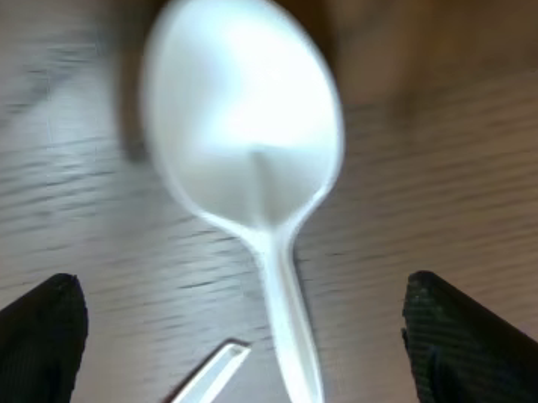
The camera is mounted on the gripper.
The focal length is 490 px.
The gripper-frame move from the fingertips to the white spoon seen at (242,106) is 0.1 centimeters right, 3.4 centimeters up and 2.3 centimeters forward.
